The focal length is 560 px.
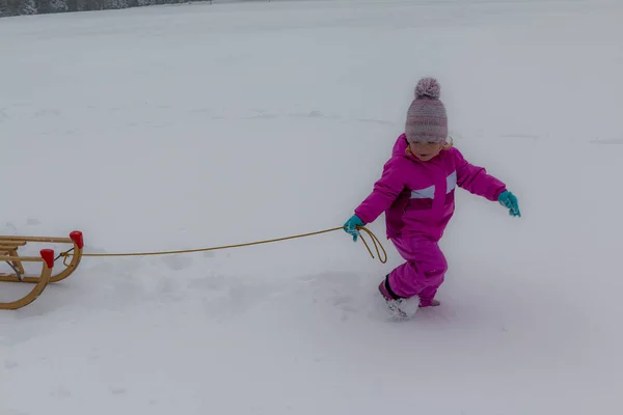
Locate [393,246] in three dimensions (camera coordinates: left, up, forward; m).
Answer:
(-0.60, -0.29, 4.10)

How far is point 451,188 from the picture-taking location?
297cm

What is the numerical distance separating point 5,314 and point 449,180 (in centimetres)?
261

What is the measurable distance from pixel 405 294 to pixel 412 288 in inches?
3.0

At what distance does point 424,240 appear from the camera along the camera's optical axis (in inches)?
116

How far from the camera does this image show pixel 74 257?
339 cm

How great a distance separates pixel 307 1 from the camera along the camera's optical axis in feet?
110

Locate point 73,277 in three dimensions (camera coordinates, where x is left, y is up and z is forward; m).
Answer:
(1.54, -0.45, 3.60)

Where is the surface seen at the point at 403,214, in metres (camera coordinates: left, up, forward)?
(-0.49, -0.04, 2.98)

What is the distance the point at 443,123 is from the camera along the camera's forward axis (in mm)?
2764

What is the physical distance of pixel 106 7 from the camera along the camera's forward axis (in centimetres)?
3681

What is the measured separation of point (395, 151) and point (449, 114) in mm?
4661

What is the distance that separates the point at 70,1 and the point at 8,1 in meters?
4.43

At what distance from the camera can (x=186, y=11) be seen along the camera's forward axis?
28750 mm

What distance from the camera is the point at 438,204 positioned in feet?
9.57

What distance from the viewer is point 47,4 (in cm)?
3388
